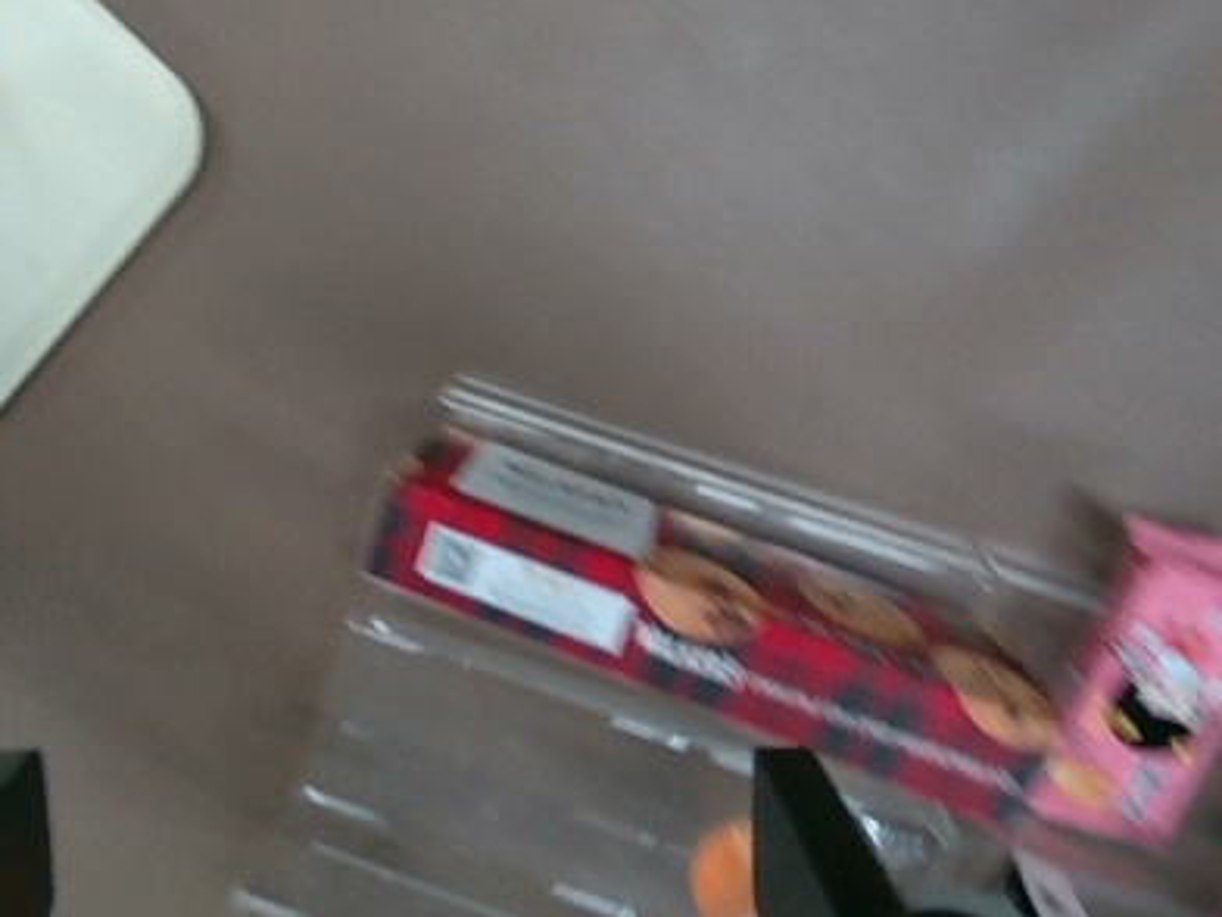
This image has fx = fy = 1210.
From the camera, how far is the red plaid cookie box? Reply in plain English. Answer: Depth: 398mm.
